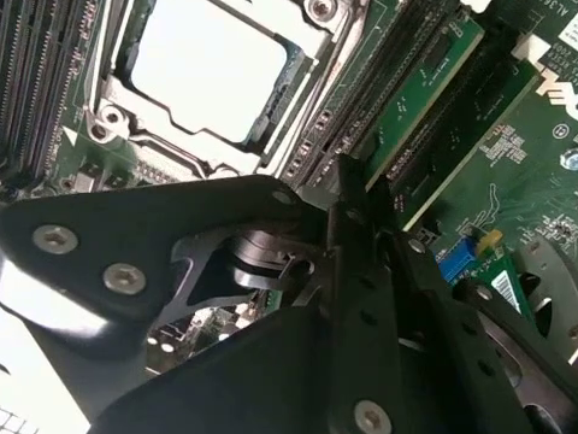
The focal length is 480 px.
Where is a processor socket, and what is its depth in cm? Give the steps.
Location: (218, 57)
Edge pixels: (104, 19), (334, 82)
Span in pixels = √((334 - 104)² + (82 - 19)²) = 238 px
True span ≈ 7.7 cm
Depth = focal length · true span / span in pixels = 480 · 7.7 / 238 = 15.5 cm
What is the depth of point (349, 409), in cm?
6.5
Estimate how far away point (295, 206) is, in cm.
12.1
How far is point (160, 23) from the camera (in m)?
0.15
